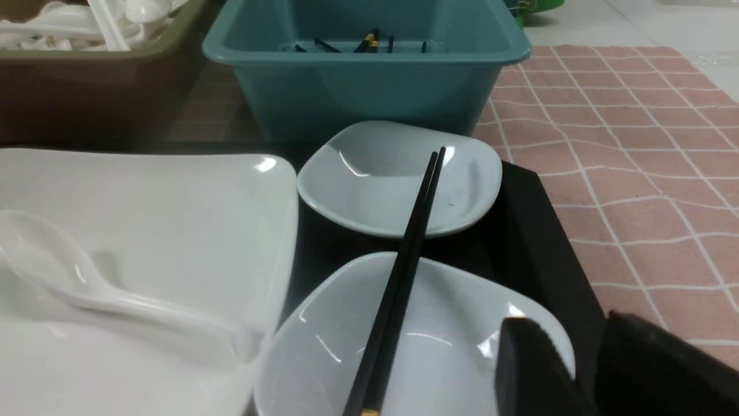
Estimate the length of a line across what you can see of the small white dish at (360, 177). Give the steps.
Physical size ~ 13.3 cm
Opposite edges: (306, 163), (493, 201)
Size in the image = sqrt((493 - 306)**2 + (201 - 163)**2) = 191 px
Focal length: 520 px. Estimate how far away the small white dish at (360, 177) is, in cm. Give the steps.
Distance = focal length * physical size / size in the image = 520 * 13.3 / 191 = 36.2 cm
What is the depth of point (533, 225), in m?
0.321
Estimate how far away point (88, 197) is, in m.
0.373
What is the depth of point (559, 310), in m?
0.268
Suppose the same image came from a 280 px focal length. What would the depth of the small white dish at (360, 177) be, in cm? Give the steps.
Distance = focal length * physical size / size in the image = 280 * 13.3 / 191 = 19.5 cm
